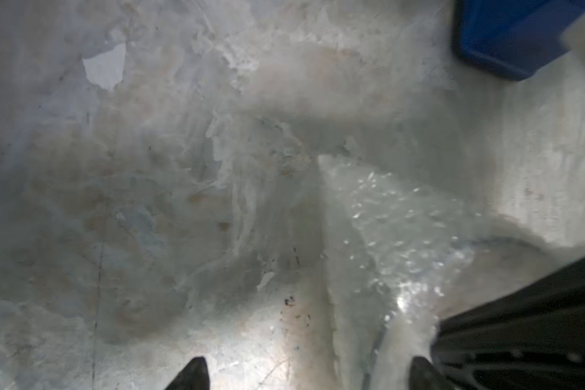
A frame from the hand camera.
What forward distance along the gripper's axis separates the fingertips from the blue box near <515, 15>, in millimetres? 109 mm.
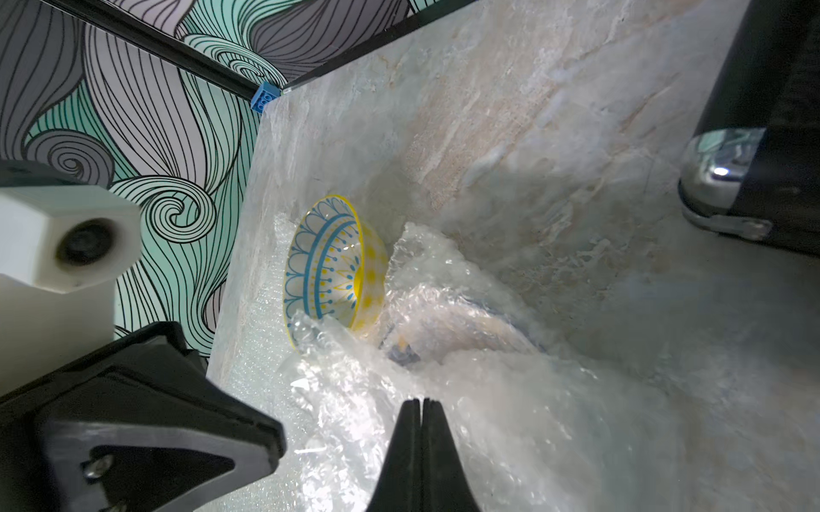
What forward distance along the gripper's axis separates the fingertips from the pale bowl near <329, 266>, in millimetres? 179 mm.
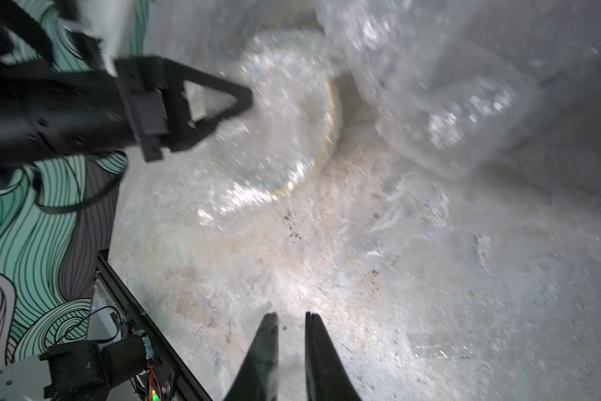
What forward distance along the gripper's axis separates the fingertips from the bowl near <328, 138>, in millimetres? 114 mm.
